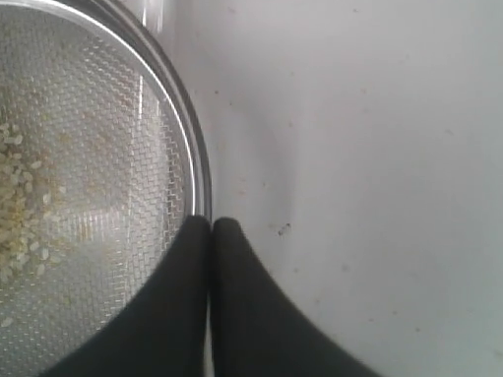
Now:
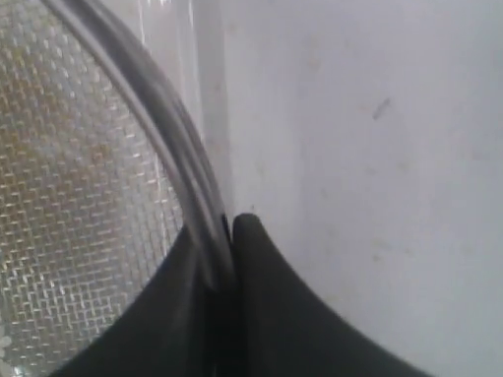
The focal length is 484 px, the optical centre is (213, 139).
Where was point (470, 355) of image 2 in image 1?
out of view
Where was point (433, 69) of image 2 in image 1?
[321, 196]
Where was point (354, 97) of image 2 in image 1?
[268, 211]
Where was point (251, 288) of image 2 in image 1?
on the gripper
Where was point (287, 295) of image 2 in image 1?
on the gripper
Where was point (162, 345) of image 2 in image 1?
on the gripper
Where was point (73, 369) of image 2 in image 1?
on the gripper
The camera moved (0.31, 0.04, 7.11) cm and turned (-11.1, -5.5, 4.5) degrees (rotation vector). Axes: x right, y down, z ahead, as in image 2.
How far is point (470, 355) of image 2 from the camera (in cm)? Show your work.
Match in image 1: out of view, so can't triangulate
Estimated depth ≈ 17.6 cm
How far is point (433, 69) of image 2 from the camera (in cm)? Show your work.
Match in image 1: (321, 196)
Lens distortion: small
Corrected for the turn = (321, 196) rotated by (11.1, 5.5, -4.5) degrees = (371, 91)
Shift in x = 371 − 433 = -62 px
Pixels from centre = 371 − 213 = 158 px
Depth = (focal length × move right − pixels from centre × move ahead) ÷ shift = (484 × 0.31 − 158 × 7.11) ÷ (-62) = (150.04 − 1123.38) ÷ (-62) = -973.34 ÷ (-62) = 15.7 cm
